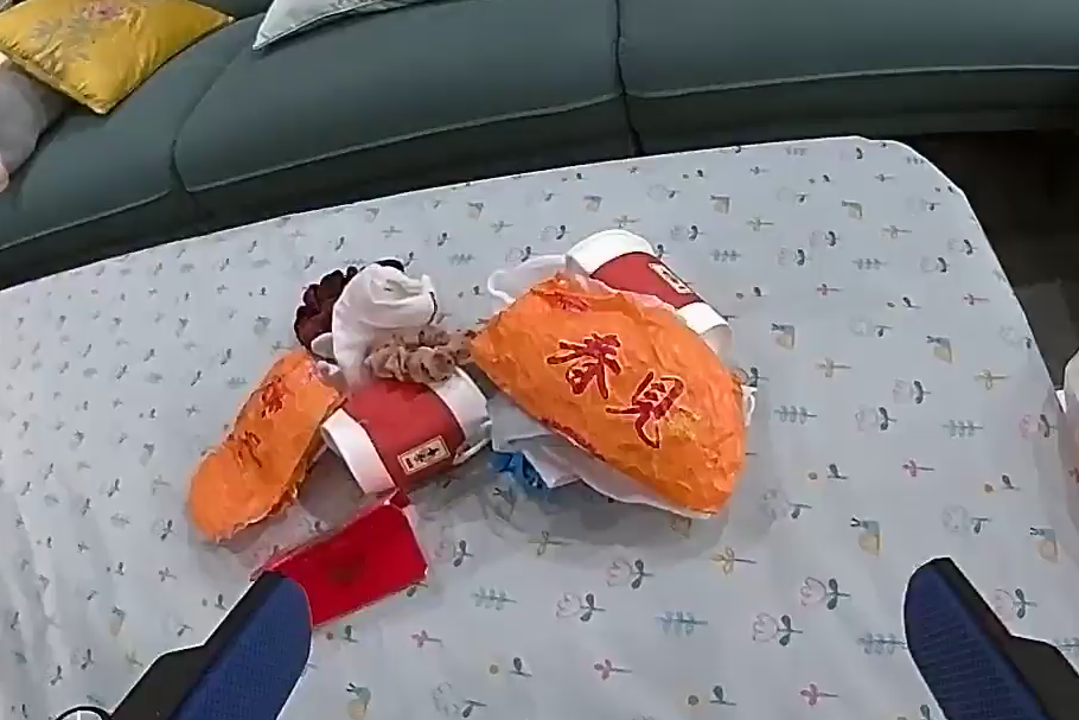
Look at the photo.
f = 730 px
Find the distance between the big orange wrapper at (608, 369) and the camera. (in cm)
35.6cm
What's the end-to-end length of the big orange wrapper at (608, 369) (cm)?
14.0cm
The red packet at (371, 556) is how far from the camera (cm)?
38.1cm
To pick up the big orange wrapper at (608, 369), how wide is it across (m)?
0.082m
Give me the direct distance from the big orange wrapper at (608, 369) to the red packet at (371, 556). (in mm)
170mm
